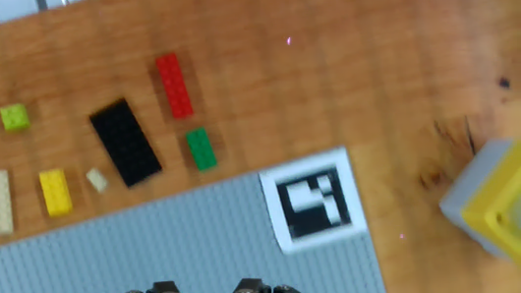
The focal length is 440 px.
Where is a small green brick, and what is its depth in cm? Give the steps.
Pixel: (15, 118)
Endpoints: (11, 105), (18, 130)
Span in pixels = sqrt((18 - 11)^2 + (130 - 105)^2) = 26 px
True span ≈ 2.0 cm
Depth = focal length * true span / span in pixels = 440 * 2.0 / 26 = 33.8 cm
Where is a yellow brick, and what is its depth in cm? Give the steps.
Pixel: (52, 177)
Endpoints: (50, 170), (61, 214)
Span in pixels = sqrt((61 - 50)^2 + (214 - 170)^2) = 45 px
True span ≈ 3.5 cm
Depth = focal length * true span / span in pixels = 440 * 3.5 / 45 = 34.2 cm
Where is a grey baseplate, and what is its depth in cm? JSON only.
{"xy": [194, 240], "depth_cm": 35.8}
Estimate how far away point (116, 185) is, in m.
0.357
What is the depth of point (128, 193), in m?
0.357
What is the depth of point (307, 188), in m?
0.355
